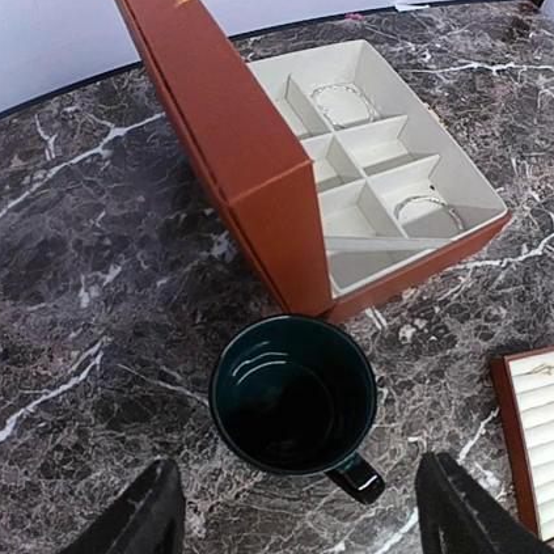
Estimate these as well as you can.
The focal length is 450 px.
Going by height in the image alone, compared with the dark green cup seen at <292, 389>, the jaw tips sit lower.
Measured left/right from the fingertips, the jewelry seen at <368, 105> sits 7.4 cm right.
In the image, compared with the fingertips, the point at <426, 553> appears lower.
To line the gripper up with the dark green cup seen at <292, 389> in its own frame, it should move 0.3 cm left and 12.7 cm down.
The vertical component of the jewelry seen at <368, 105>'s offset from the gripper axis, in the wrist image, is 3.5 cm up.
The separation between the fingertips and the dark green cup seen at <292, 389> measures 21.1 cm.
